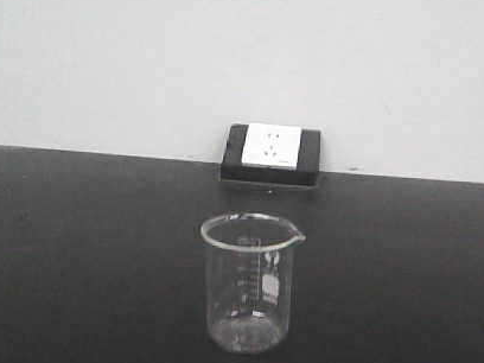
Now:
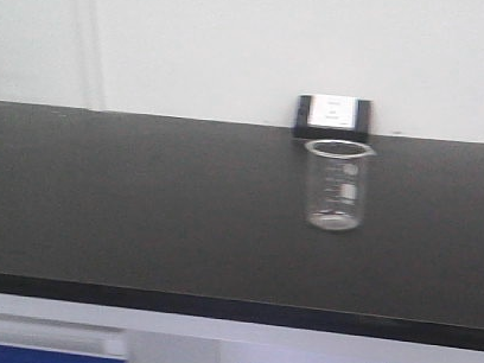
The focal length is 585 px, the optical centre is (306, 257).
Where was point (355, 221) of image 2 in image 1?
[279, 330]
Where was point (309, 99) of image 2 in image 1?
[243, 129]
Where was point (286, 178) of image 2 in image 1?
[198, 247]
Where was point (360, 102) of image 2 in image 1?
[305, 133]
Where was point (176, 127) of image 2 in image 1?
[73, 167]
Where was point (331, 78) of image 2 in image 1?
[270, 104]
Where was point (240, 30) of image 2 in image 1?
[152, 44]
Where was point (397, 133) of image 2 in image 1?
[353, 169]
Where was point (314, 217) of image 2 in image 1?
[220, 326]
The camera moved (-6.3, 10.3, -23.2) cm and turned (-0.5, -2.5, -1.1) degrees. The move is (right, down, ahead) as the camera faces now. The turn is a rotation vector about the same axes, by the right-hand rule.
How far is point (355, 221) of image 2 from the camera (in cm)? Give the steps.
Same point in image 1: (279, 330)
Lens distortion: small
Corrected for the turn = (279, 330) rotated by (0.5, 2.5, 1.1) degrees = (303, 324)
Disparity in y = 324 − 221 = 103 px
Pixels from centre = 324 − 257 = 67 px
Depth = (focal length × move down − pixels from centre × move ahead) / disparity = (585 × 10.3 − 67 × (-23.2)) / 103 = (6025.5 − (-1554.4)) / 103 = 7579.9 / 103 = 73.6 cm
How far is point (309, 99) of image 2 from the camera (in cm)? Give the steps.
Same point in image 1: (243, 129)
Lens distortion: small
Corrected for the turn = (243, 129) rotated by (0.5, 2.5, 1.1) degrees = (271, 123)
Disparity in x = 271 − 309 = -38 px
Pixels from centre = 271 − 306 = -35 px
Depth = (focal length × move right − pixels from centre × move ahead) / disparity = (585 × (-6.3) − (-35) × (-23.2)) / (-38) = (-3685.5 − 812) / (-38) = -4497.5 / (-38) = 118.4 cm
